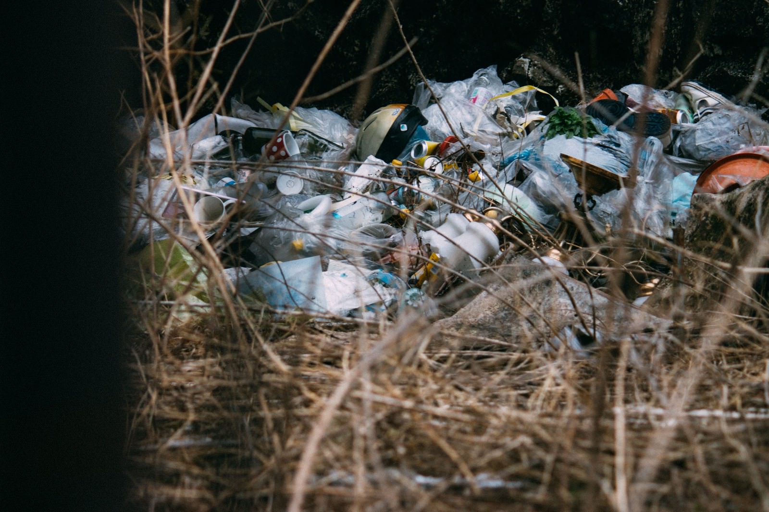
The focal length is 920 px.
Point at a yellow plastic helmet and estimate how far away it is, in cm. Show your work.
Location: (388, 130)
Endpoints: (355, 153), (418, 108)
Apparent size = sqrt((418 - 355)^2 + (153 - 108)^2) = 77 px
True size: about 23.7 cm
Depth = focal length * true size / apparent size = 920 * 23.7 / 77 = 283.2 cm
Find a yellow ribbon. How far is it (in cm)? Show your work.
Location: (525, 90)
Endpoints: (490, 99), (557, 100)
Apparent size = sqrt((557 - 490)^2 + (100 - 99)^2) = 67 px
True size: about 22.5 cm
Depth = focal length * true size / apparent size = 920 * 22.5 / 67 = 309.0 cm
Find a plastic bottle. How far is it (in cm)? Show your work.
Location: (362, 211)
Endpoints: (334, 217), (390, 204)
Apparent size = sqrt((390 - 334)^2 + (217 - 204)^2) = 57 px
True size: about 15.0 cm
Depth = focal length * true size / apparent size = 920 * 15.0 / 57 = 242.1 cm
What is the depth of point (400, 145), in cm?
278.2
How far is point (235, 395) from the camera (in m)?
1.467
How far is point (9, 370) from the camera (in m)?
1.286
